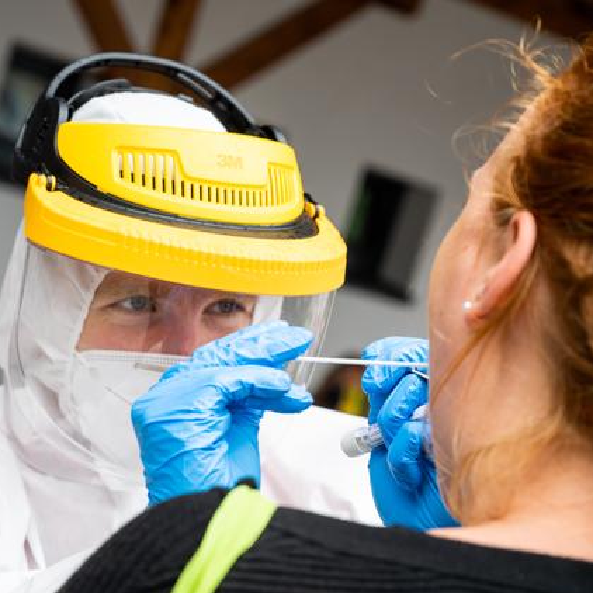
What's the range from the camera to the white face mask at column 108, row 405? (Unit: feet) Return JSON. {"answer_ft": 4.3}
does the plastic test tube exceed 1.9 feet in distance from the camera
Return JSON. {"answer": true}
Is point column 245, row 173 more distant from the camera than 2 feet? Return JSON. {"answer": true}
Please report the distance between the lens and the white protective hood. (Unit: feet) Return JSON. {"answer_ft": 4.4}
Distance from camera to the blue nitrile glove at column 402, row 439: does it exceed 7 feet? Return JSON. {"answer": false}
